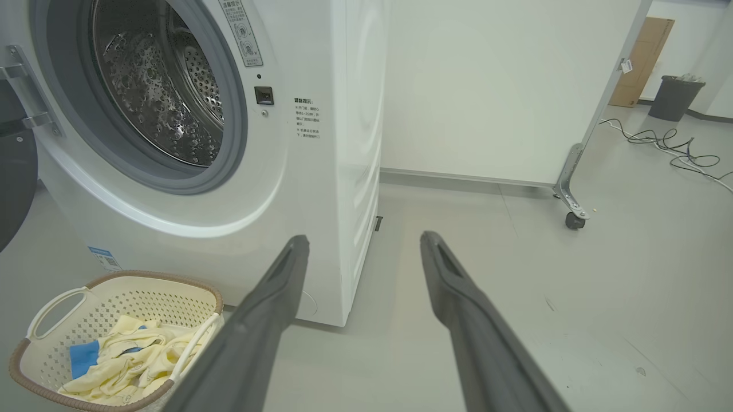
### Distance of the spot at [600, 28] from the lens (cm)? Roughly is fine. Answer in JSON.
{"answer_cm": 72}

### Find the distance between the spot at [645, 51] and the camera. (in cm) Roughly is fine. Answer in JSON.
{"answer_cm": 203}

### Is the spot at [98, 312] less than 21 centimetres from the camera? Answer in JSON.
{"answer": false}

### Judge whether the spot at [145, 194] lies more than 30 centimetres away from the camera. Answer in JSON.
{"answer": true}

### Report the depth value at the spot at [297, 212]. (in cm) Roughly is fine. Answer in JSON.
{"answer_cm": 41}

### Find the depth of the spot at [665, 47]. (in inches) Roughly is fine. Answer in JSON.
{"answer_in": 88}

